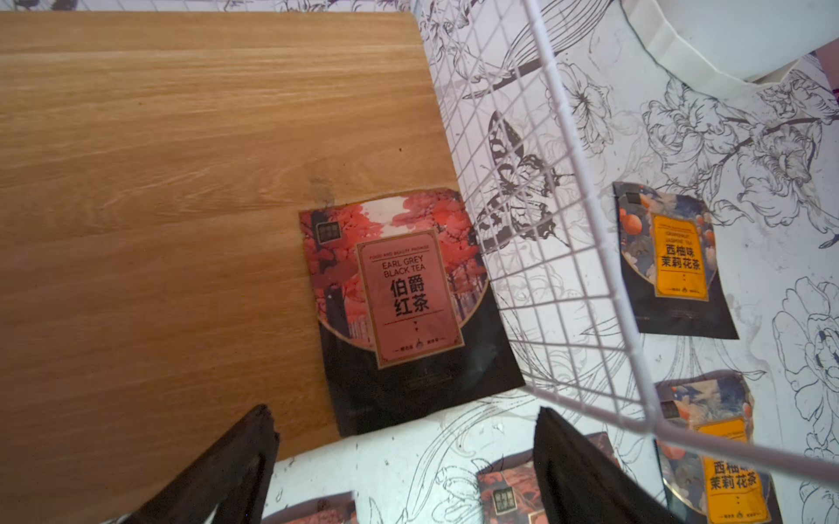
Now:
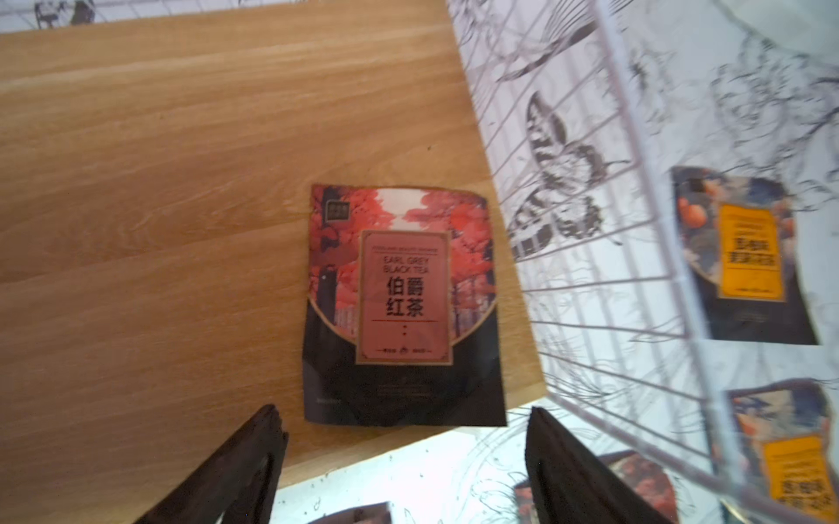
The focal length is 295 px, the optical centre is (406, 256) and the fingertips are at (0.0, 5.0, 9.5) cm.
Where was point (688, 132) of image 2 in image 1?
[625, 154]
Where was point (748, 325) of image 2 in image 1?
[680, 320]
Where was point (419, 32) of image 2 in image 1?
[393, 49]
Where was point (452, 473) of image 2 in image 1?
[417, 460]
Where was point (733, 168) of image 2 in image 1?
[663, 186]
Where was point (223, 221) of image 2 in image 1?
[197, 205]
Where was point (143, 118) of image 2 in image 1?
[120, 103]
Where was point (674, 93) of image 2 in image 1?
[613, 120]
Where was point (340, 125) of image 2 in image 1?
[317, 124]
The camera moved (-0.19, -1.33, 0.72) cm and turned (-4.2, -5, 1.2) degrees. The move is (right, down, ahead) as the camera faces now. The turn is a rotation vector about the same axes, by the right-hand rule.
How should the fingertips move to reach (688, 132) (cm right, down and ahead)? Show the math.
Same point in image 1: (625, 154)
Lens distortion: small
With the camera's turn undone = (625, 154) rotated by (4.2, 5, -1.2) degrees = (673, 115)
Disparity in y = 115 − 132 = -17 px
Pixels from centre = 115 − 256 = -141 px
Depth = (focal length × move down − pixels from centre × move ahead) / disparity = (295 × (-1.33) − (-141) × 0.72) / (-17) = (-392.35 − (-101.52)) / (-17) = -290.83 / (-17) = 17.1 cm
Right of the camera ≈ 16.5 cm
Down from the camera ≈ -6.7 cm
Offset = (right, down, depth) − fingertips = (16.5, -6.7, 17.1) − (0.0, 5.0, 9.5) = (16.5, -11.7, 7.6) cm
Between the fingers? no
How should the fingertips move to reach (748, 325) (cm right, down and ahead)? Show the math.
Same point in image 1: (680, 320)
Lens distortion: small
With the camera's turn undone = (680, 320) rotated by (4.2, 5, -1.2) degrees = (729, 296)
Disparity in y = 296 − 325 = -29 px
Pixels from centre = 296 − 256 = 40 px
Depth = (focal length × move down − pixels from centre × move ahead) / disparity = (295 × (-1.33) − 40 × 0.72) / (-29) = (-392.35 − 28.8) / (-29) = -421.15 / (-29) = 14.5 cm
Right of the camera ≈ 16.9 cm
Down from the camera ≈ 3.2 cm
Offset = (right, down, depth) − fingertips = (16.9, 3.2, 14.5) − (0.0, 5.0, 9.5) = (16.9, -1.8, 5.0) cm
Between the fingers? no
